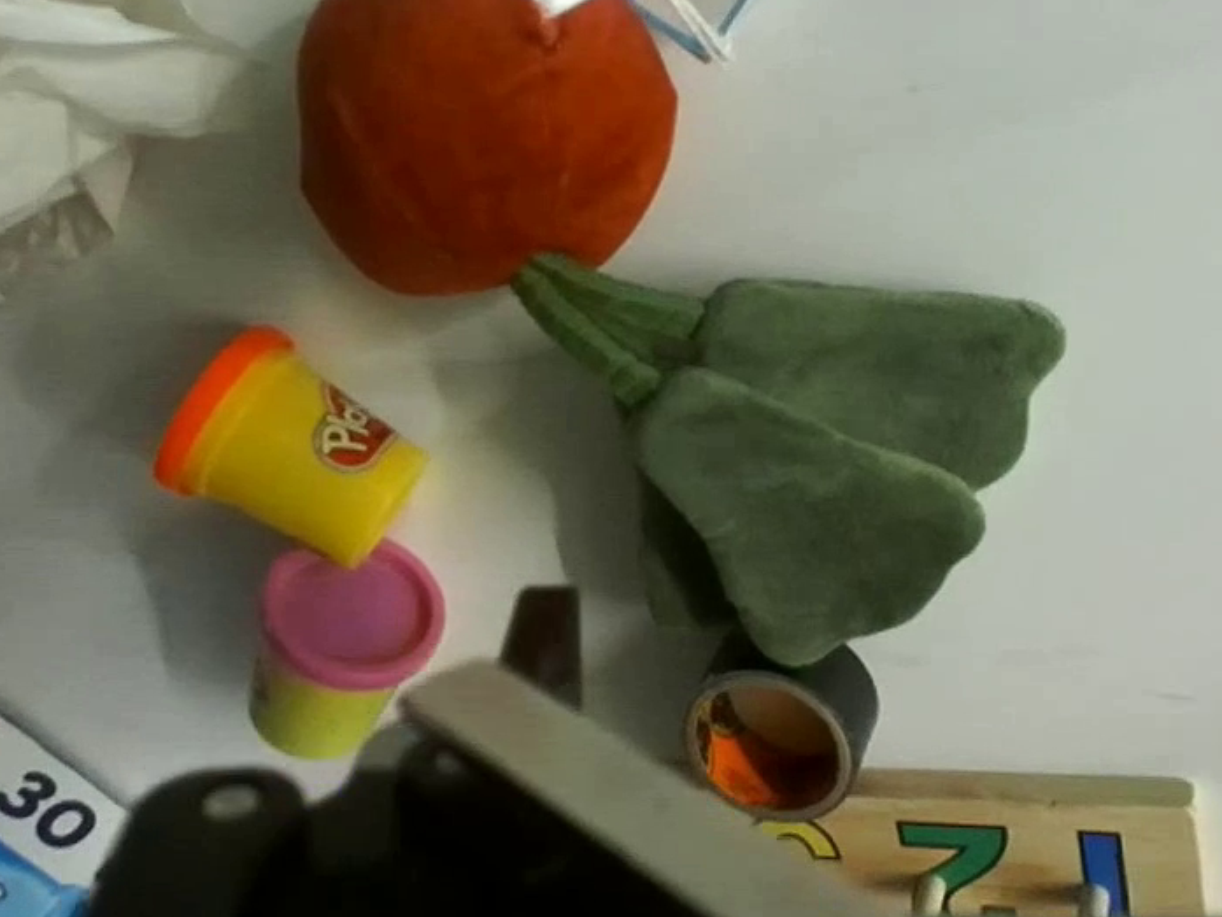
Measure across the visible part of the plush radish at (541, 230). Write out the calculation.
True size ≈ 17.4 cm
Endpoints: (300, 50), (969, 551)
Size in the image = √((969 - 300)² + (551 - 50)²) = 836 px
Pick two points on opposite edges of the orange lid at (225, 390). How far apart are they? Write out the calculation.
True size ≈ 4.8 cm
Endpoints: (159, 481), (270, 328)
Size in the image = √((270 - 159)² + (481 - 328)²) = 189 px
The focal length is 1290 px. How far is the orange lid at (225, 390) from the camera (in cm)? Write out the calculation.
Depth = focal length × true size / size in the image = 1290 × 4.8 / 189 = 32.8 cm
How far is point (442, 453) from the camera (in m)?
0.36
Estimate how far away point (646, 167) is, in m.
0.27
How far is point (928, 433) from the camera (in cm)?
28.7
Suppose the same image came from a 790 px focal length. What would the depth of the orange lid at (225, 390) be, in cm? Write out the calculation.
Depth = focal length × true size / size in the image = 790 × 4.8 / 189 = 20.1 cm
